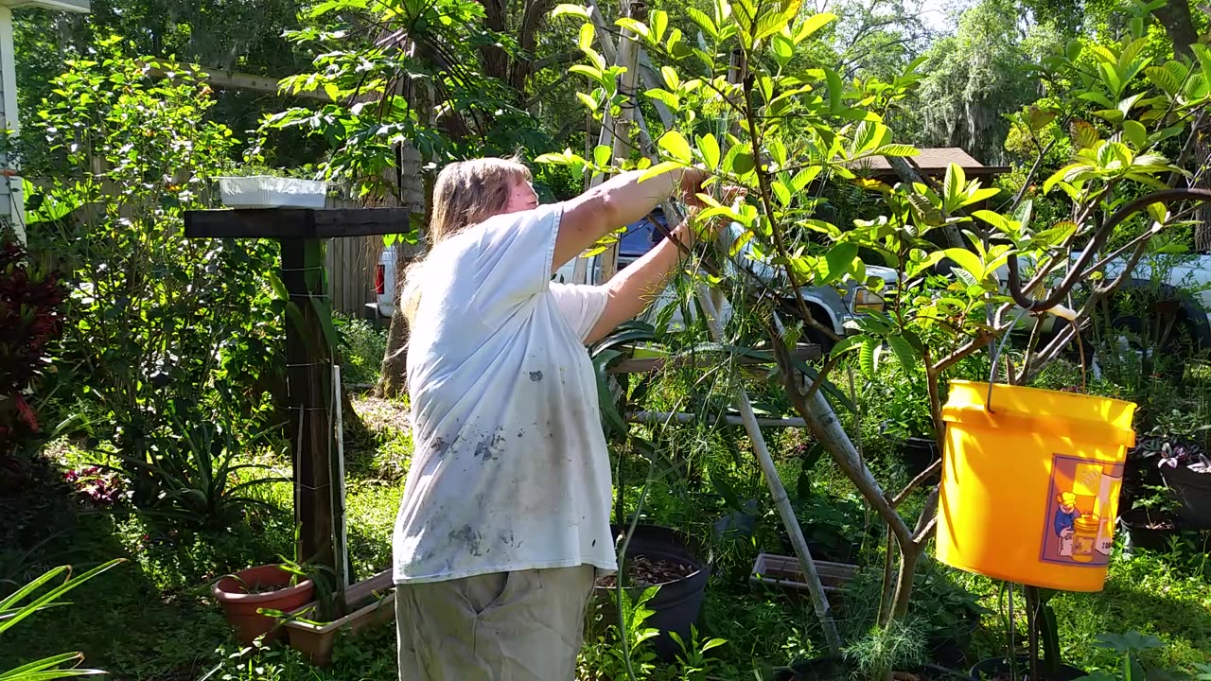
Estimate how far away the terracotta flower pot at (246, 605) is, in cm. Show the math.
Edges: (229, 624), (310, 579)
Actual size ≈ 31.7 cm
Size in pixels = √((310 − 229)² + (624 − 579)²) = 93 px
Focal length ≈ 900 px
Depth = focal length × actual size ÷ size in pixels = 900 × 31.7 ÷ 93 = 306.8 cm
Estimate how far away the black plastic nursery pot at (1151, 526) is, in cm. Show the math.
Edges: (1121, 527), (1183, 529)
Actual size ≈ 29.3 cm
Size in pixels = √((1183 − 1121)² + (529 − 527)²) = 62 px
Depth = focal length × actual size ÷ size in pixels = 900 × 29.3 ÷ 62 = 425.3 cm
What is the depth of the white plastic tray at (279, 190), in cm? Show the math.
Edges: (219, 190), (327, 190)
Actual size ≈ 36.3 cm
Size in pixels = 327 − 219 = 108 px
Depth = focal length × actual size ÷ size in pixels = 900 × 36.3 ÷ 108 = 302.5 cm
